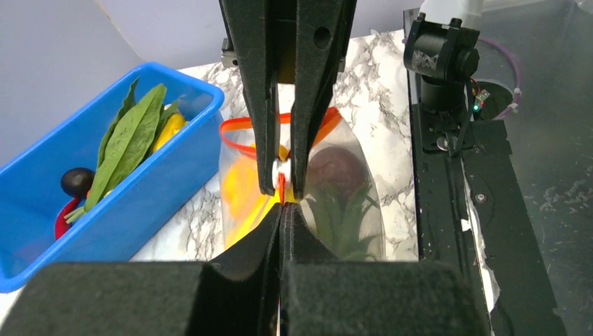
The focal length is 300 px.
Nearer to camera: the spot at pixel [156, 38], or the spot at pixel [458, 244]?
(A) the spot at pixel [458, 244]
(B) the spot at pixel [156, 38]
(A) the spot at pixel [458, 244]

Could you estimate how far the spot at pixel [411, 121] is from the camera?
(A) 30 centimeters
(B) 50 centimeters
(B) 50 centimeters

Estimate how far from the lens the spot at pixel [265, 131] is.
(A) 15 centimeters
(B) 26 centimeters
(A) 15 centimeters

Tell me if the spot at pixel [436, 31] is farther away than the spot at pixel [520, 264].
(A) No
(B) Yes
(B) Yes

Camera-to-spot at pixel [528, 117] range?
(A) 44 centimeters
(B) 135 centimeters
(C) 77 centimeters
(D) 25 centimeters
(A) 44 centimeters

